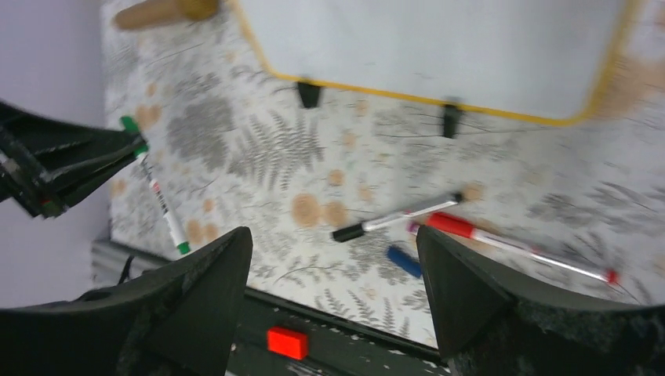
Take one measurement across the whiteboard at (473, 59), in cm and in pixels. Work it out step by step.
Actual size: about 28.8 cm
Edge pixels: (265, 59), (608, 59)
Size in the image = 608 - 265 = 343 px
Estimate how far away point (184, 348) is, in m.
0.086
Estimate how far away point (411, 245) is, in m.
0.326
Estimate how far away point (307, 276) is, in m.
0.398
